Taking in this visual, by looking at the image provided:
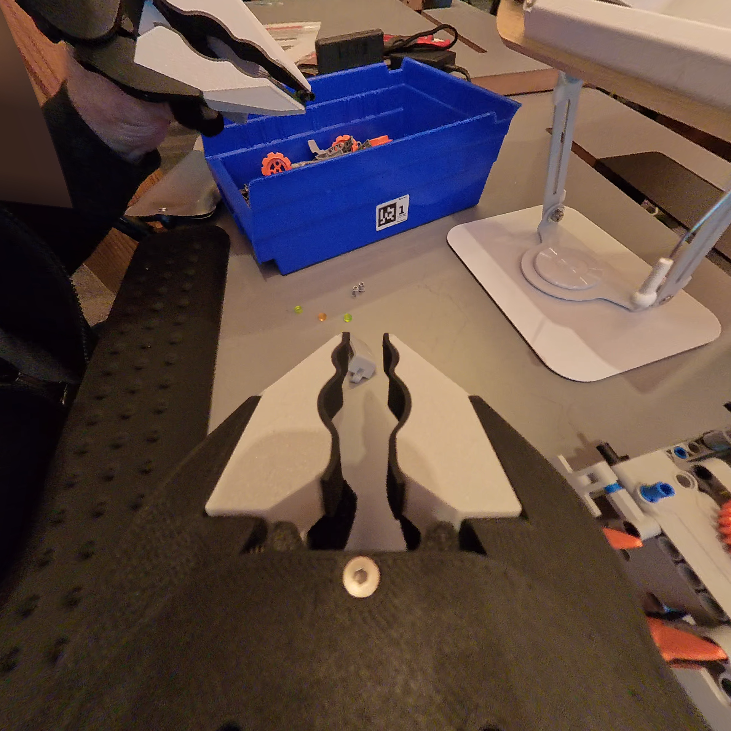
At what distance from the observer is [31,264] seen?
0.222 meters

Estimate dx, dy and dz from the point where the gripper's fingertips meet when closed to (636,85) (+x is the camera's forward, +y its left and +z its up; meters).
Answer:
(0.022, -0.154, 0.145)

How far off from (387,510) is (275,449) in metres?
0.148

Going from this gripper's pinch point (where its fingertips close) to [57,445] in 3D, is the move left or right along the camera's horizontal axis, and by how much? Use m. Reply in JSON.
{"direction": "left", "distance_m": 0.213}

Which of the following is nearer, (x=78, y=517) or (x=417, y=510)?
(x=417, y=510)

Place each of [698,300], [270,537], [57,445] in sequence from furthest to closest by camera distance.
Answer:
[698,300] > [57,445] > [270,537]

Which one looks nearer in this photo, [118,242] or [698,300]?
[698,300]

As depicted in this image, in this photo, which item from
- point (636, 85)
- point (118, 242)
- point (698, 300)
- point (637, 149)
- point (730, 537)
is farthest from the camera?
point (118, 242)

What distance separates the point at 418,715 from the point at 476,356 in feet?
0.812

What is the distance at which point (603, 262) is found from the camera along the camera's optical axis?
31.0 cm

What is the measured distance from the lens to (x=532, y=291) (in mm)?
298

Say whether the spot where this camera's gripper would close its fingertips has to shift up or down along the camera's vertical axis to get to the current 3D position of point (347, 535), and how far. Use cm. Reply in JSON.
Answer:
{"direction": "down", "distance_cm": 12.1}

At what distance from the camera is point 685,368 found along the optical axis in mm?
247

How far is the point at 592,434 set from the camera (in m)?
0.221

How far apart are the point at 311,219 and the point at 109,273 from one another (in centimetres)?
60.3

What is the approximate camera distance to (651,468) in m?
0.116

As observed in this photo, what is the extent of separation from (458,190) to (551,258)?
13.1 cm

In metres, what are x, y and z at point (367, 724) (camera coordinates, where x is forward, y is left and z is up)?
(0.037, 0.000, -0.043)

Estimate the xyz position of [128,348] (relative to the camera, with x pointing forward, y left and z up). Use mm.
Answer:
(256, 197, 14)

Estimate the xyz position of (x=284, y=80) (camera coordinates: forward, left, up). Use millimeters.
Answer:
(213, 56, 198)

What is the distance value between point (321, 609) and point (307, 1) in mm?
1755

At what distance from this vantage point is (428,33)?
55.8 cm

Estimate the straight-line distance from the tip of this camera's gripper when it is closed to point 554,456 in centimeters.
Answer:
16.5

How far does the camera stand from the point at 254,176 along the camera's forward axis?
0.412 metres

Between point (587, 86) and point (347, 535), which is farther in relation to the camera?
point (587, 86)

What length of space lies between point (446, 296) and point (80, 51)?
0.304m

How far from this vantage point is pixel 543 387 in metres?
0.244
